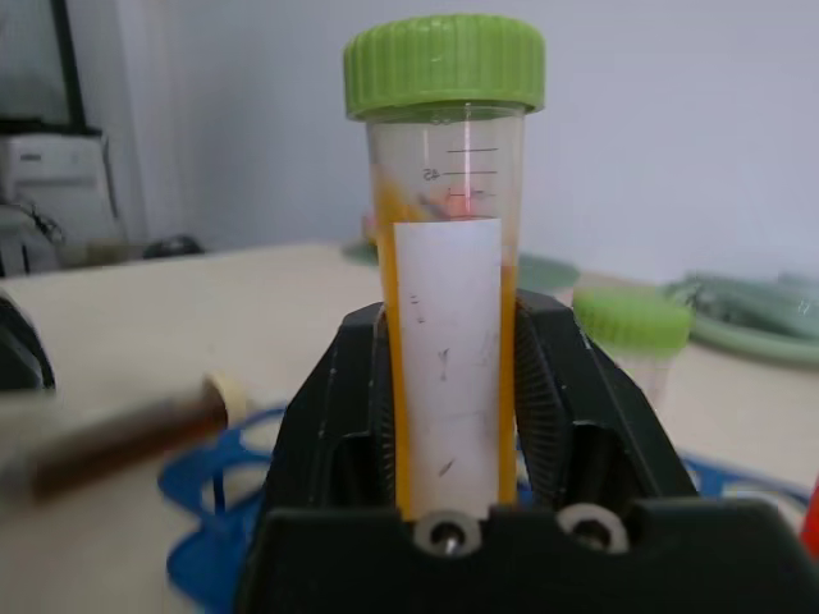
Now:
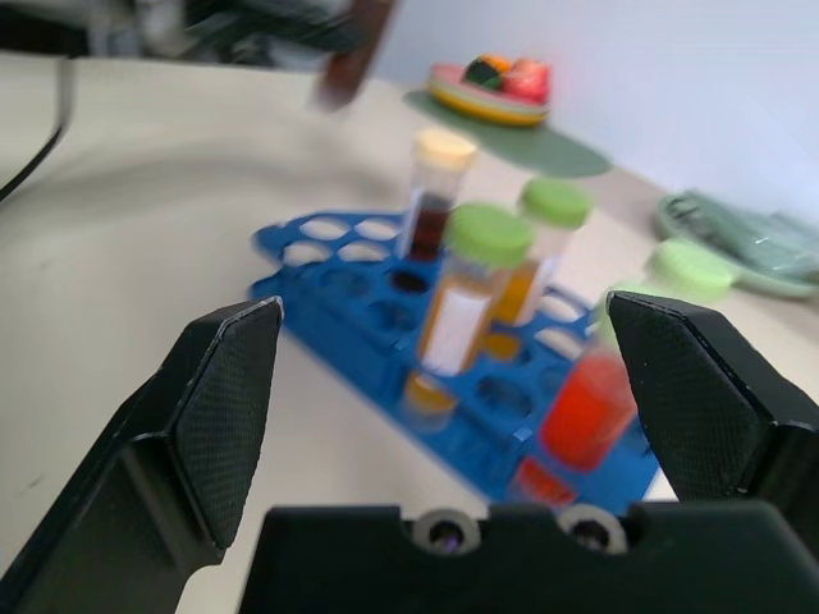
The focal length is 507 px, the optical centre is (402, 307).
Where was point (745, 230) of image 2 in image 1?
[780, 301]
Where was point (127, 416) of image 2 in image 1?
on the gripper
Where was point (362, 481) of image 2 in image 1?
out of view
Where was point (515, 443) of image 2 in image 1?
out of view
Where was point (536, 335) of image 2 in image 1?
hidden
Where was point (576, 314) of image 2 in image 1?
hidden
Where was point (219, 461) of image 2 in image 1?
on the gripper
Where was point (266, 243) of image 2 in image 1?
[177, 497]
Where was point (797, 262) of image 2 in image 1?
out of view
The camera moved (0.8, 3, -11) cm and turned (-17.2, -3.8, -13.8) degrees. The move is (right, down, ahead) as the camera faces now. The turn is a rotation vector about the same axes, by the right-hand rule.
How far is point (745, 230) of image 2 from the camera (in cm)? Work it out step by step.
Same point in image 1: (780, 301)
Lens distortion: small
Without the rotation = (780, 301) rotated by (17.2, 3.8, 13.8) degrees = (853, 245)
Shift in x = 853 − 745 = 108 px
Pixels from centre = 853 − 402 = 451 px
Depth = (focal length × move right − pixels from centre × move ahead) ÷ shift = (507 × 0.8 − 451 × (-11)) ÷ 108 = (405.6 − (-4961)) ÷ 108 = 5366.6 ÷ 108 = 49.7 cm
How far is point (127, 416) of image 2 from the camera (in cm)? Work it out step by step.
Same point in image 1: it moves with the camera, so can't triangulate
Depth ≈ 6.3 cm
